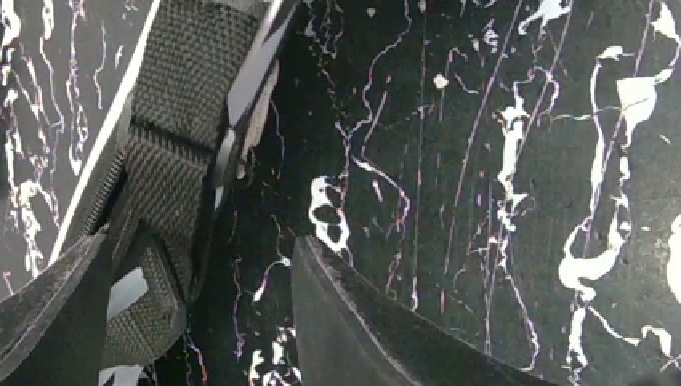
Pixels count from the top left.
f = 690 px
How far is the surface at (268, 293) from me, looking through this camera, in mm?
~419 millimeters
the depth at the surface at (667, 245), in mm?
~298 millimeters
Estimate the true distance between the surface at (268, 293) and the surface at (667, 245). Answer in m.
~0.212 meters
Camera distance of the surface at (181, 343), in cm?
~47.3 centimeters
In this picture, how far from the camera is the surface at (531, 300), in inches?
~13.1 inches
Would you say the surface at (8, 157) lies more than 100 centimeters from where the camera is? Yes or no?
No
